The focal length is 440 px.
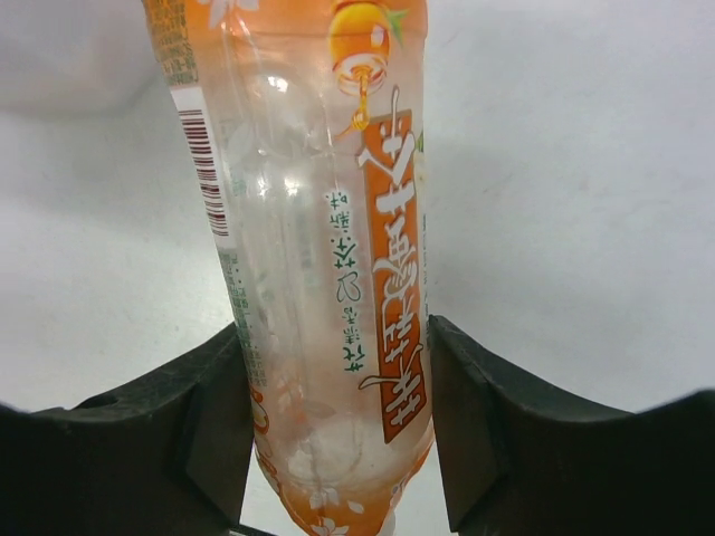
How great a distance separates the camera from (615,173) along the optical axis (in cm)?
28.9

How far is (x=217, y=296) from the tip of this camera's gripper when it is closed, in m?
0.189

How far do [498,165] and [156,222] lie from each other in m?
0.240

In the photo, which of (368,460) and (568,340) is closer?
(368,460)

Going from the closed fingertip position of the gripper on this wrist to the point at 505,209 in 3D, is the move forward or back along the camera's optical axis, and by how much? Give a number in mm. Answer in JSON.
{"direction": "forward", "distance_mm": 147}

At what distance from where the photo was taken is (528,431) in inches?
2.35

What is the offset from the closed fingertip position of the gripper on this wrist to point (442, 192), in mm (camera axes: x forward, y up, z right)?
(148, 69, 62)

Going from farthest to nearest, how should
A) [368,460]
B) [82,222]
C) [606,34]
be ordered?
1. [82,222]
2. [606,34]
3. [368,460]

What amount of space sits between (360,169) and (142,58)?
0.254 meters

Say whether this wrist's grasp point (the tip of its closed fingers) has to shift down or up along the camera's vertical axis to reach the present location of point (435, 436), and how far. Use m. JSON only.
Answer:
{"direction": "down", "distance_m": 0.032}

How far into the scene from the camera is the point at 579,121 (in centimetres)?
28.7

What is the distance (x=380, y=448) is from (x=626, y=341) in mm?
260

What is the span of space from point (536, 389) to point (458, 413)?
0.076ft

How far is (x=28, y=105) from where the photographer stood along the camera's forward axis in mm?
287

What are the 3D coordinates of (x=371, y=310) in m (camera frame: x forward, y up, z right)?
(0.103, -0.010, 0.004)

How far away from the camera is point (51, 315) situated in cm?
32.1

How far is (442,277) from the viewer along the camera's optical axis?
30.3 centimetres

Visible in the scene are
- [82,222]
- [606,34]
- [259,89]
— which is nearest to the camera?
[259,89]

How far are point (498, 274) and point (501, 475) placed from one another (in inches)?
9.59

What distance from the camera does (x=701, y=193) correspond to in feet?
0.943

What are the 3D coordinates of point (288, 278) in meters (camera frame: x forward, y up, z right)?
(0.102, -0.003, -0.015)

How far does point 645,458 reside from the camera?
4.1cm

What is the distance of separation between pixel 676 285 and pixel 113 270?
1.289 ft

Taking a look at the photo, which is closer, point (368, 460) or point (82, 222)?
point (368, 460)

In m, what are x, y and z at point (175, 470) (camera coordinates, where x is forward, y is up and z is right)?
(0.073, -0.034, -0.030)

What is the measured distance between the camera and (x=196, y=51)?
92mm
